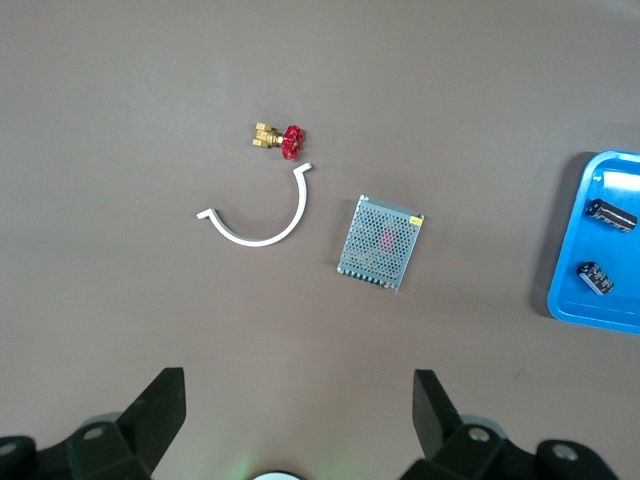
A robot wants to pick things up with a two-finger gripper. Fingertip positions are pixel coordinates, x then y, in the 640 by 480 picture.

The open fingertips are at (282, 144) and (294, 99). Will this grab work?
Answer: No

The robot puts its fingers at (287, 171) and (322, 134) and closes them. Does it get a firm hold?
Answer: No

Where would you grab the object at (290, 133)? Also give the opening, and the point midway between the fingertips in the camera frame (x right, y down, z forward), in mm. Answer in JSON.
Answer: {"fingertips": [[279, 140], [307, 146]], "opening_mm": 44, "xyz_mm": [-46, -156, 597]}

